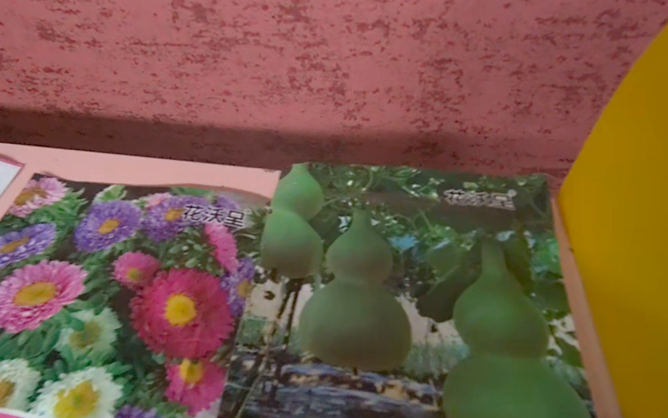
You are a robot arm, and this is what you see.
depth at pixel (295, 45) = 33 cm
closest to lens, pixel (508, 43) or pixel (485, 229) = pixel (485, 229)
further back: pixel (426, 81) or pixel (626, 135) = pixel (426, 81)
